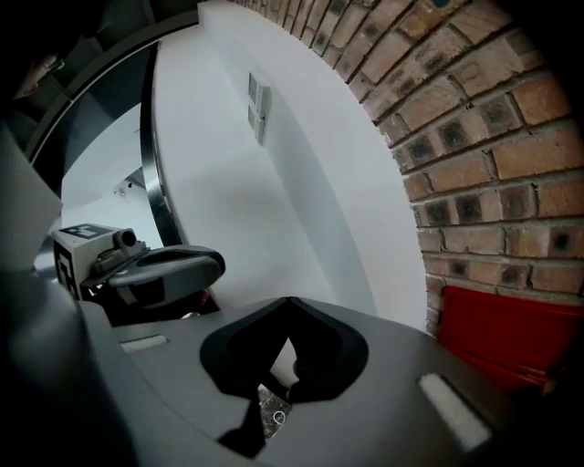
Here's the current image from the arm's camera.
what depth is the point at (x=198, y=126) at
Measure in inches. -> 12.6 inches.
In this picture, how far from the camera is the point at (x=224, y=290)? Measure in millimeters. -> 335 millimeters.
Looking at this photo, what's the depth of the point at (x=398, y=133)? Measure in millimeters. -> 192 millimeters.
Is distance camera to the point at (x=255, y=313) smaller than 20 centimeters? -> Yes.
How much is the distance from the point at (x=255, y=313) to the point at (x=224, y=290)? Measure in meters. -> 0.319 meters.
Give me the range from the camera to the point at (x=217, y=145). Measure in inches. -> 13.2 inches.
